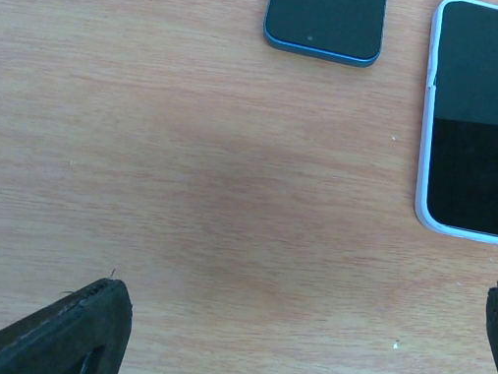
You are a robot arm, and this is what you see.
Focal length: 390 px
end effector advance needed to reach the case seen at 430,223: 3.9 inches
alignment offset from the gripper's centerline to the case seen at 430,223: right: 2.5 inches, down: 1.7 inches
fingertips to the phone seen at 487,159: 6.4 inches
